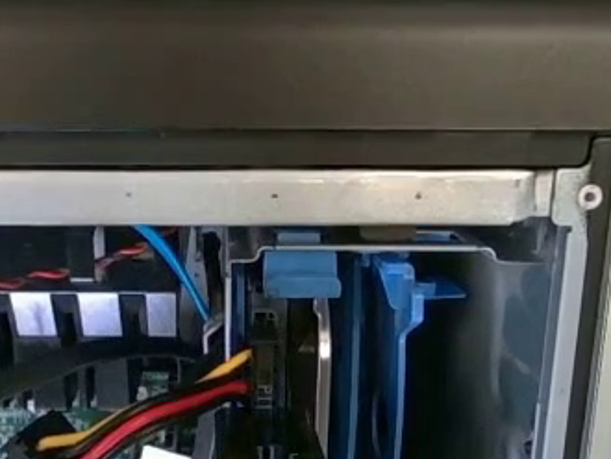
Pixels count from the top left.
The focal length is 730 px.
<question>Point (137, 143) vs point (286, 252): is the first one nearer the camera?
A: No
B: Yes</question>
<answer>B: Yes</answer>
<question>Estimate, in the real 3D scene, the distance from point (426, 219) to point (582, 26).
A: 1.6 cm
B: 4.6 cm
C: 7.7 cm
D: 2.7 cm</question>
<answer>B: 4.6 cm</answer>
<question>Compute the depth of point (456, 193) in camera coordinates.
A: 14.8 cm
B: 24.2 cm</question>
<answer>A: 14.8 cm</answer>
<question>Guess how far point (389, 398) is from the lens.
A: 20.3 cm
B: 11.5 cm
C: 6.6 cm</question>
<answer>A: 20.3 cm</answer>
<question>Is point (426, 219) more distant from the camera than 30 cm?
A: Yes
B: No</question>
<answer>B: No</answer>
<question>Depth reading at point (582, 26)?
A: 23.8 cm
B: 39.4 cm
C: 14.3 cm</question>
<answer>C: 14.3 cm</answer>
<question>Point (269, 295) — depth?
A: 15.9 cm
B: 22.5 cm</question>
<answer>A: 15.9 cm</answer>
